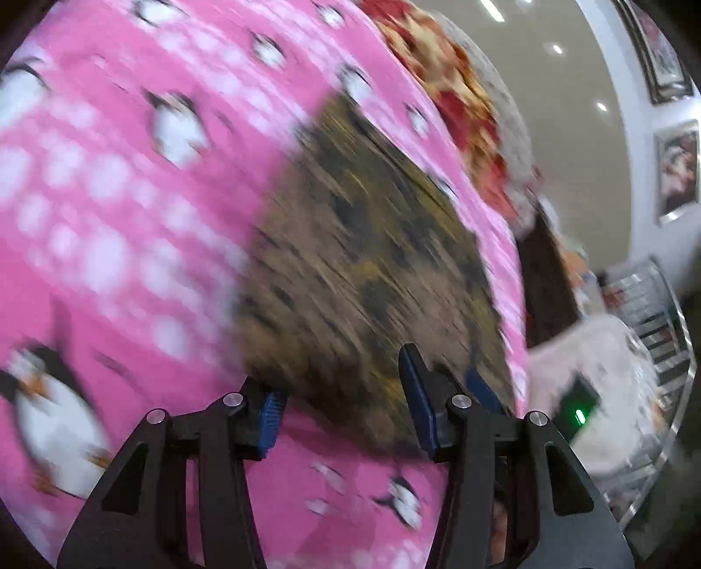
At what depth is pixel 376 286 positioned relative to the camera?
6.19 inches

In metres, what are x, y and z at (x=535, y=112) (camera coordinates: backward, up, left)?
(-0.861, 0.840, -0.913)

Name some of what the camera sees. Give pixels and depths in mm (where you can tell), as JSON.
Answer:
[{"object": "garment", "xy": [373, 272], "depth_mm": 158}, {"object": "metal rack", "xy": [655, 327]}]

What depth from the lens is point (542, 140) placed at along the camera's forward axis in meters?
0.971

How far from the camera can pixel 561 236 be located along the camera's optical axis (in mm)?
1280

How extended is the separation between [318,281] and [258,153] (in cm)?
8.3

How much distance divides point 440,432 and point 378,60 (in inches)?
14.41

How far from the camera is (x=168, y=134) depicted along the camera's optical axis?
92 millimetres

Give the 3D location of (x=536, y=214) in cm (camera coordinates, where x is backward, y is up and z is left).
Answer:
(-126.0, 41.9, -110.7)

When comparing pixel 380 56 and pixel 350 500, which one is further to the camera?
pixel 380 56

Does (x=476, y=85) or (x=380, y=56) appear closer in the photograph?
(x=380, y=56)

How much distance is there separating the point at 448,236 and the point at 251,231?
0.734 feet

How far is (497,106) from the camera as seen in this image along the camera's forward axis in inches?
29.38

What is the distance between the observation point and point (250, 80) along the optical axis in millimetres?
139

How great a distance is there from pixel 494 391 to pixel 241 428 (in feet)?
1.041

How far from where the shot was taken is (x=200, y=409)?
0.079 meters

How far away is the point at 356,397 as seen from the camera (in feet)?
0.412

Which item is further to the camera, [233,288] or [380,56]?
[380,56]
